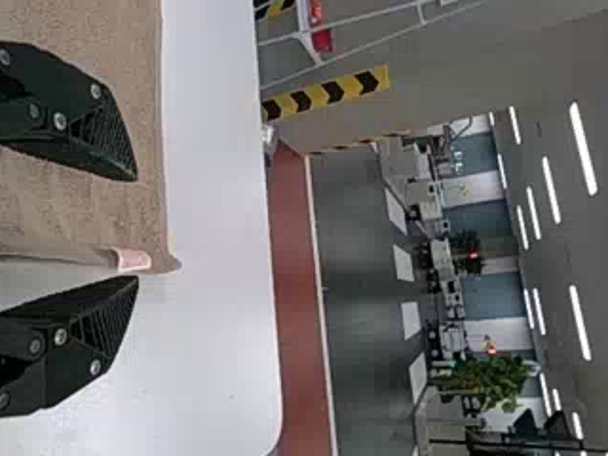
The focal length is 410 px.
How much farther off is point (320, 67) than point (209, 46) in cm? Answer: About 184 centimeters further away.
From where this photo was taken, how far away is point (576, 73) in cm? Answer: Roughly 230 centimeters from the viewpoint.
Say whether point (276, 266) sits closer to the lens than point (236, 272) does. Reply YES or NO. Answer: NO
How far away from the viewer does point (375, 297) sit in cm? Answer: It's 489 centimeters away.
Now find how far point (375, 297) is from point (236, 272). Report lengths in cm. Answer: approx 462 centimeters
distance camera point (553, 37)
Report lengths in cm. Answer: I'd estimate 196 centimeters.
